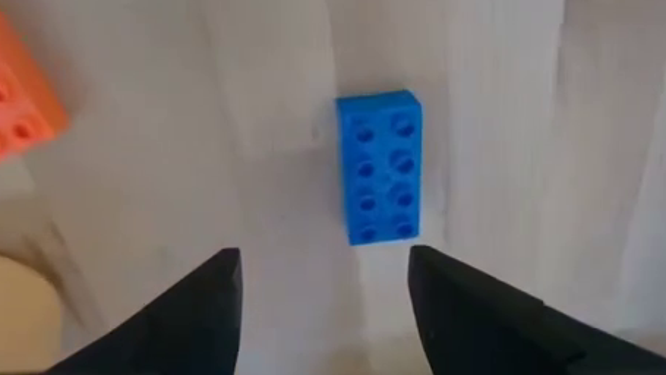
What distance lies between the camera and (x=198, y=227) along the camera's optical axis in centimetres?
22.3

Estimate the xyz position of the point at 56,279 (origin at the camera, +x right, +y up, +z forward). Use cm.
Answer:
(-14.1, -4.7, 22.7)

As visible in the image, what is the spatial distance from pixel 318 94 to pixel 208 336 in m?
0.142

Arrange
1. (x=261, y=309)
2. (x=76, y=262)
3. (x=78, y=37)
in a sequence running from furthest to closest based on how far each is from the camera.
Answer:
(x=261, y=309), (x=76, y=262), (x=78, y=37)

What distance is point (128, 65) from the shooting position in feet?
0.595

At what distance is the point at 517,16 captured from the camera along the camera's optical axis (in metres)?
0.195

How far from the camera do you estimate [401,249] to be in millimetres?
246

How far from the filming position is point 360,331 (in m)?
0.273

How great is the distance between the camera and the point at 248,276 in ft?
0.795

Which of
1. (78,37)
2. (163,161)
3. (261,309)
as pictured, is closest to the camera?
(78,37)

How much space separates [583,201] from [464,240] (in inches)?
2.32

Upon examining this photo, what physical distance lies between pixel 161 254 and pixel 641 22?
0.758 ft

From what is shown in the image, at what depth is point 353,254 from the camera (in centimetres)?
24.4

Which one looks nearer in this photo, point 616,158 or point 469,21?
point 469,21

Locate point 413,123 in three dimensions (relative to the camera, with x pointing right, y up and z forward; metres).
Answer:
(0.031, 0.025, 0.193)

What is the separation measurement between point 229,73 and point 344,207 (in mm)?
81

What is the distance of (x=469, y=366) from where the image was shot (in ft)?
0.279

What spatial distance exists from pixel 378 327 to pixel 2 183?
0.206 metres

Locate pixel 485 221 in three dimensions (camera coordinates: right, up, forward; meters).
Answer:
(0.074, -0.017, 0.244)

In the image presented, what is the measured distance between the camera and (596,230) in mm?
255

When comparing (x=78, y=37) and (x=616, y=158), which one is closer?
(x=78, y=37)

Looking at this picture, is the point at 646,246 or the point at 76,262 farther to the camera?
the point at 646,246

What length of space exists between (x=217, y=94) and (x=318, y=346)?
0.521 ft
